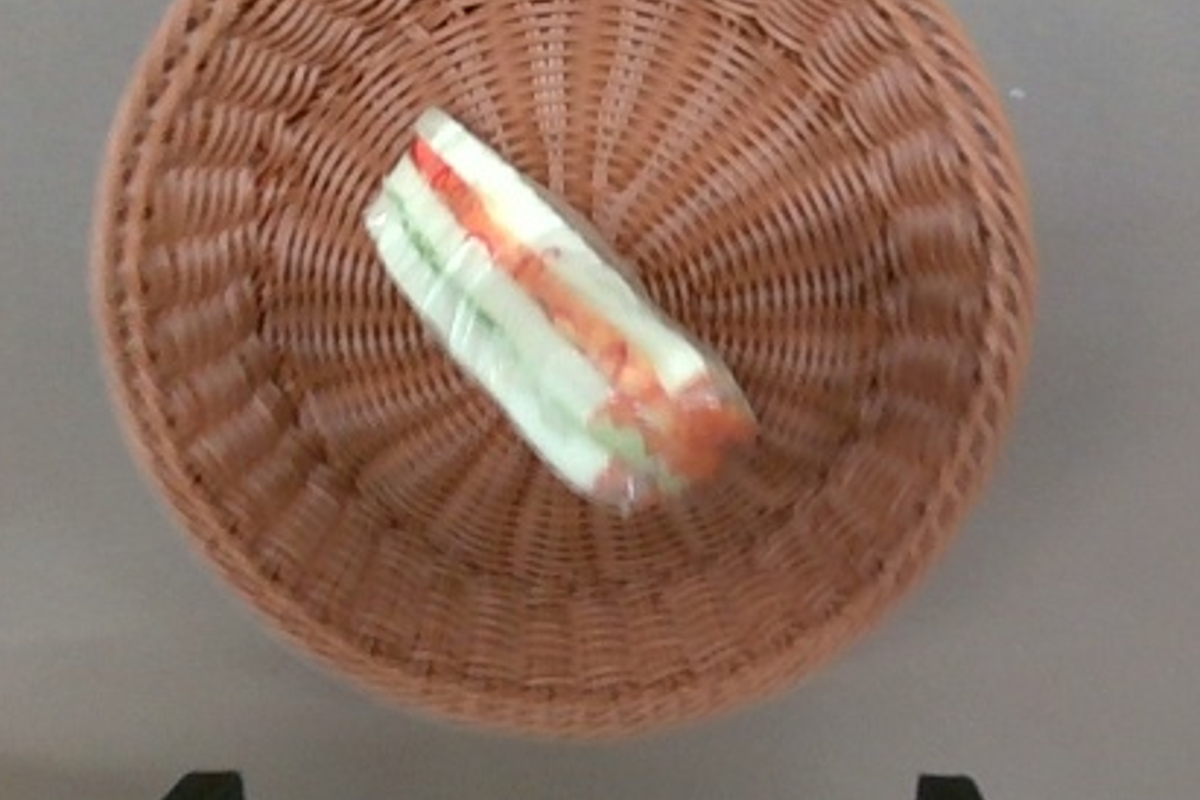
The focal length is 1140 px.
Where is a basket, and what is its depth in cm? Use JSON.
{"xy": [197, 293], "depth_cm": 37.3}
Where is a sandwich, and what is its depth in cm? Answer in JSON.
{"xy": [559, 310], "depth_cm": 30.7}
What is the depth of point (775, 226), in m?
0.390
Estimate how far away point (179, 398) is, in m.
0.371
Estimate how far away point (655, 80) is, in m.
0.376
